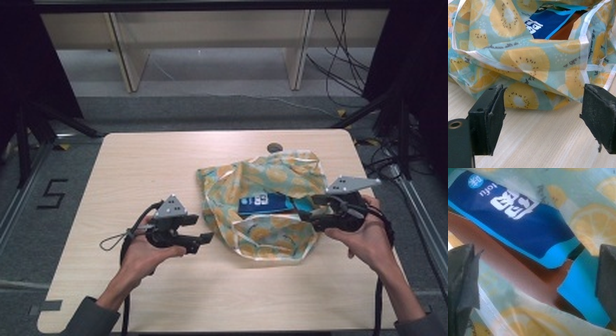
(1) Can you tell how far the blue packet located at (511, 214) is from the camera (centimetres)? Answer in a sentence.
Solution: The distance from the camera to the blue packet located at (511, 214) is 22.7 centimetres.
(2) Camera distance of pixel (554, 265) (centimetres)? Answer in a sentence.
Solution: Pixel (554, 265) sits 18.6 centimetres from the camera.
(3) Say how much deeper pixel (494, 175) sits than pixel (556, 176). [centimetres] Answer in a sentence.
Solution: Along the depth axis, pixel (494, 175) lies beyond pixel (556, 176) by 5.1 centimetres.
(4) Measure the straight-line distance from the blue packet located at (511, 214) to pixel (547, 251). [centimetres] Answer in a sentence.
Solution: The actual distance between the blue packet located at (511, 214) and pixel (547, 251) is close to 5.4 centimetres.
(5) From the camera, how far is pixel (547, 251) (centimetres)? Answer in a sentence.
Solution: From the viewpoint of this photo, pixel (547, 251) is 19.7 centimetres away.
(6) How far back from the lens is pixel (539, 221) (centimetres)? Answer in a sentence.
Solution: Pixel (539, 221) sits 22.3 centimetres from the camera.
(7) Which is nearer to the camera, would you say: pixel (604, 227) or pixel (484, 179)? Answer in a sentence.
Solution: Depth-wise, of pixel (604, 227) and pixel (484, 179), the nearer is pixel (604, 227).
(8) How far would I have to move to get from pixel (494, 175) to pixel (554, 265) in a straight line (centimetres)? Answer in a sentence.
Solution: distance from pixel (494, 175) to pixel (554, 265) is roughly 11.2 centimetres
